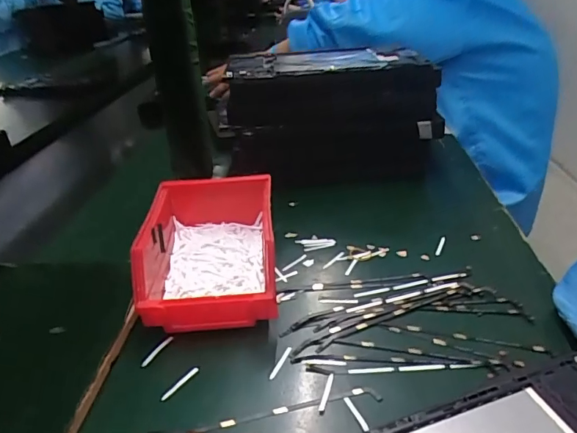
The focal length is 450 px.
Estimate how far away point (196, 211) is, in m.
0.354
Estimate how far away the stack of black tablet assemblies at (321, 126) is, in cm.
59.2
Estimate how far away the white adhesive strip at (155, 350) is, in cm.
34.2
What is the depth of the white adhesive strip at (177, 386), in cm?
31.6
